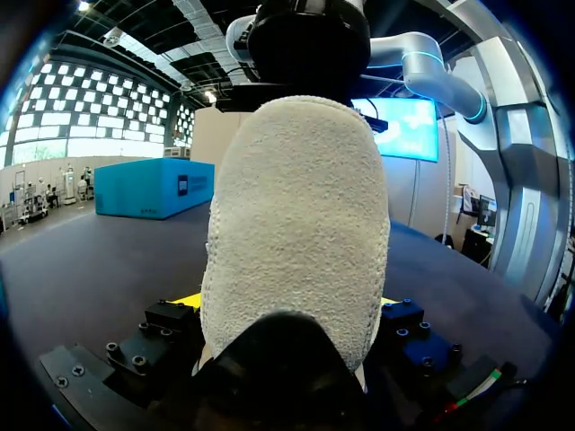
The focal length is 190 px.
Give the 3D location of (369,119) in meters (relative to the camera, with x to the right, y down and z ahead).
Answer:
(0.070, -0.083, 0.132)

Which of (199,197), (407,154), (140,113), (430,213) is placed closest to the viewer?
(199,197)

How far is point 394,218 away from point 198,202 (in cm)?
235.3

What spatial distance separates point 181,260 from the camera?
0.672 ft

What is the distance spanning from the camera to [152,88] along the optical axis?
12.111 feet

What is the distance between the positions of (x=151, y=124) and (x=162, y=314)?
6704 millimetres

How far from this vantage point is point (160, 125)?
4740 millimetres

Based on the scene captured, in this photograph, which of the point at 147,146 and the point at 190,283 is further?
the point at 147,146

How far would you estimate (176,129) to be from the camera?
4924mm

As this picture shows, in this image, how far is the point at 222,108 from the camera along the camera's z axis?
0.405 feet

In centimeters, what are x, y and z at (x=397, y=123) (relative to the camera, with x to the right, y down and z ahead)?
(110.4, -95.4, 147.1)

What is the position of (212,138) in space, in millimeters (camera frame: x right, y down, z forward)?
(-1035, -1138, 2360)

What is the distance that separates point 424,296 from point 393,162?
7.788 ft

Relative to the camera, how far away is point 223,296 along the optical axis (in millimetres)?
55

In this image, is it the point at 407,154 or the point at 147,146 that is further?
the point at 147,146

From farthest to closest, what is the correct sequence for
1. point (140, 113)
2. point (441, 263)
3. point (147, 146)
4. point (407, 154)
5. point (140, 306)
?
1. point (147, 146)
2. point (140, 113)
3. point (407, 154)
4. point (441, 263)
5. point (140, 306)

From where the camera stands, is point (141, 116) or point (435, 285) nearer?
point (435, 285)

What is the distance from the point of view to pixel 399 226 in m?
0.46

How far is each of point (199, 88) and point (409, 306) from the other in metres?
6.59

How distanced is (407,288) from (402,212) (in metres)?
2.42

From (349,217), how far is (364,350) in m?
0.05

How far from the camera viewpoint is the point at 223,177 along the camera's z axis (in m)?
0.06

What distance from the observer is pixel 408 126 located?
1405 millimetres
